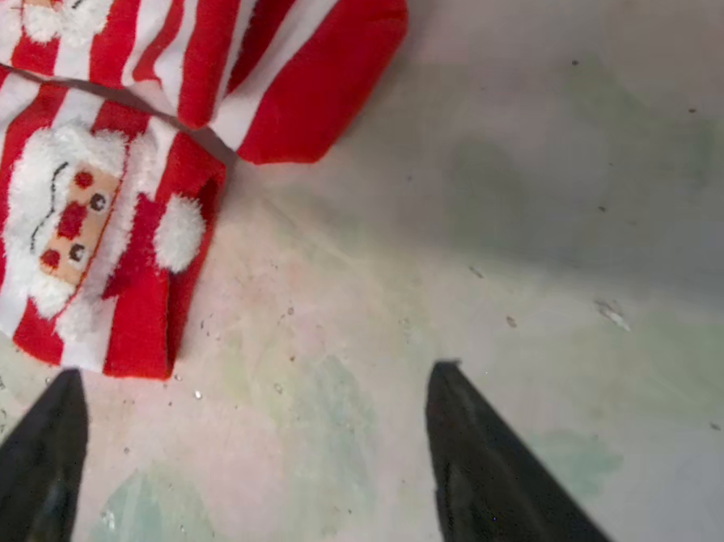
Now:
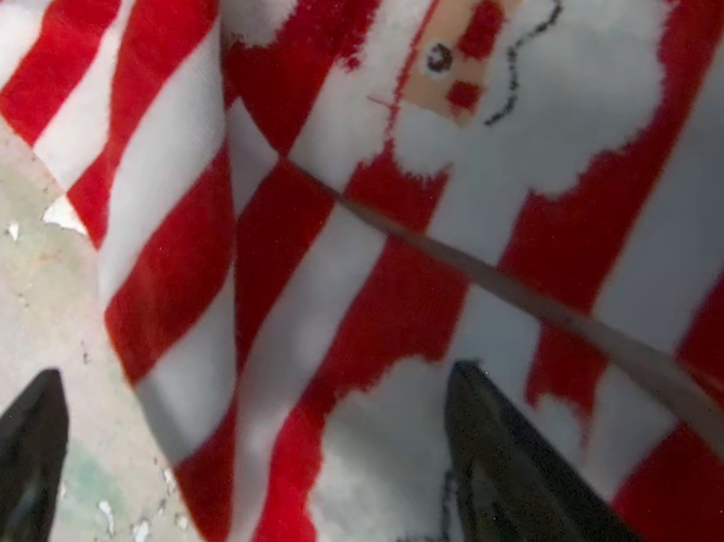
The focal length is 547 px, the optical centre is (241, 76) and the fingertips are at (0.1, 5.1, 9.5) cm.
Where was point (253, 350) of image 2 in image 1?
out of view
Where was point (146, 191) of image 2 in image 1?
out of view
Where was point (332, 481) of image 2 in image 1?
[13, 217]
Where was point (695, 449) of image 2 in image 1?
[187, 143]
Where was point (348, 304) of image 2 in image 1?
[15, 121]
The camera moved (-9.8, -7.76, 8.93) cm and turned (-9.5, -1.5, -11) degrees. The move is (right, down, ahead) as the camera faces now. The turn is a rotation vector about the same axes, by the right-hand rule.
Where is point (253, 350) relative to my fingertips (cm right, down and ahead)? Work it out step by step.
Match in image 1: out of view, so can't triangulate
Depth ≈ 11.5 cm
Right of the camera ≈ 0.2 cm
Down from the camera ≈ 5.4 cm
From the fingertips = (right, down, depth) - fingertips = (0.2, 5.4, 11.5) - (0.1, 5.1, 9.5) = (0.1, 0.3, 2.0) cm
Would closing now pinch that exact spot? no
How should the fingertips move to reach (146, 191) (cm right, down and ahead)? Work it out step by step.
Match in image 1: out of view, so can't triangulate
Depth ≈ 9.9 cm
Right of the camera ≈ -1.7 cm
Down from the camera ≈ 1.9 cm
From the fingertips = (right, down, depth) - fingertips = (-1.7, 1.9, 9.9) - (0.1, 5.1, 9.5) = (-1.8, -3.2, 0.4) cm
Would closing now pinch that exact spot? no
